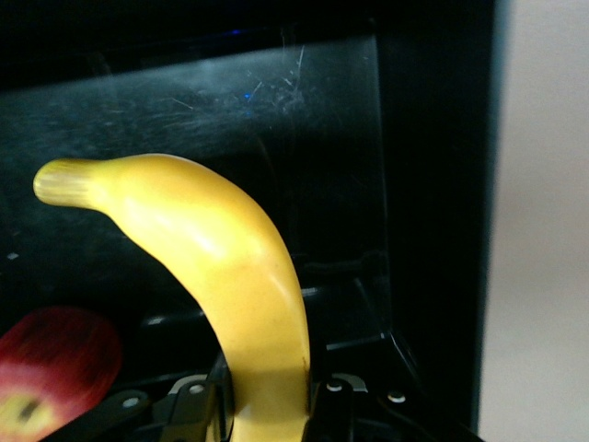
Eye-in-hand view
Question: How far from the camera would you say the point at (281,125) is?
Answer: 20.2cm

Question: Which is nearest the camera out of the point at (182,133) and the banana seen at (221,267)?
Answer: the banana seen at (221,267)

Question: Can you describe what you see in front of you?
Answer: I see a yellow banana, probably a fake one, between my gripper's fingers, over a scratched, shiny black container. A red and yellow fruit is partly in view nearby. A plain pale surface lies outside the container.

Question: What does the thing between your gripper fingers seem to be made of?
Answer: Smooth plastic, it seems.

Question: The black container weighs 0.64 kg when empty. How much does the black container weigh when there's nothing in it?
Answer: 0.64 kg

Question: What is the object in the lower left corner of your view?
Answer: It's a red and yellow fruit that looks like an apple.

